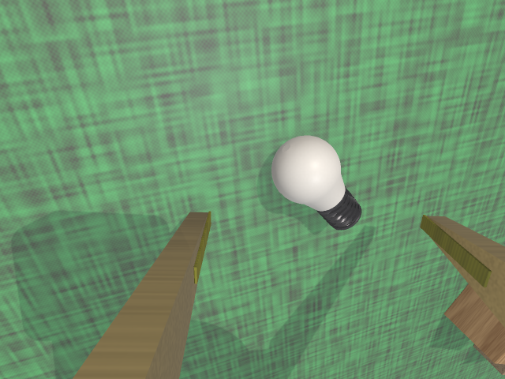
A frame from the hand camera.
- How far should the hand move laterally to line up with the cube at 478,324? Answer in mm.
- I'd say 107 millimeters right.
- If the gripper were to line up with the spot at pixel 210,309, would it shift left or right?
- It's left for the spot at pixel 210,309.
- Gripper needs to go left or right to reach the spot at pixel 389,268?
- Right for the spot at pixel 389,268.
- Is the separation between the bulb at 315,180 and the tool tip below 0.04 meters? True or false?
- true
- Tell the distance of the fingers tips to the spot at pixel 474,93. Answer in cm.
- About 8.5 centimeters straight-line.
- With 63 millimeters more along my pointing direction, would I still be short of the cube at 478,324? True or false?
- false
